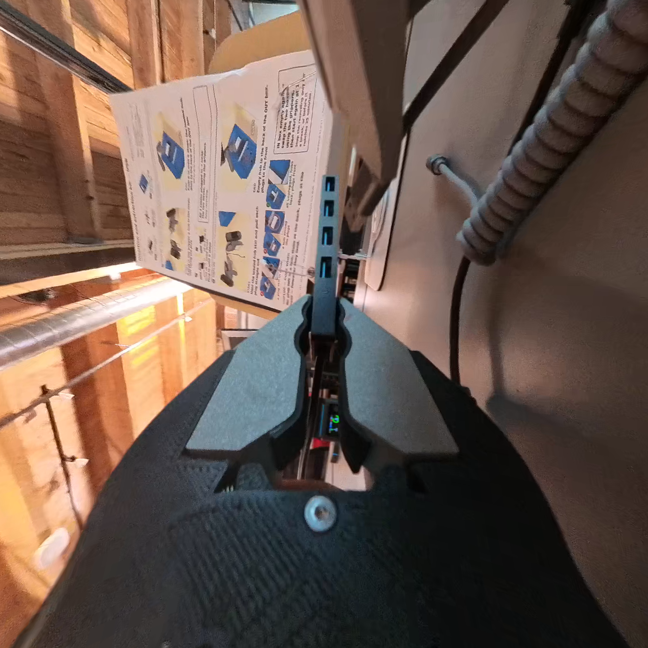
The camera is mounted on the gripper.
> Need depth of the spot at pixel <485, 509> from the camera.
roughly 5.4 centimeters
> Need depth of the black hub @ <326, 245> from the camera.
roughly 13.6 centimeters
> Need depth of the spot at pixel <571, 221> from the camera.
roughly 8.6 centimeters
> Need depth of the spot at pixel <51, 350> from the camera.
roughly 268.0 centimeters
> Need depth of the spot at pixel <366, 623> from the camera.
roughly 3.8 centimeters
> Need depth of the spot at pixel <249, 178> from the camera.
roughly 35.3 centimeters
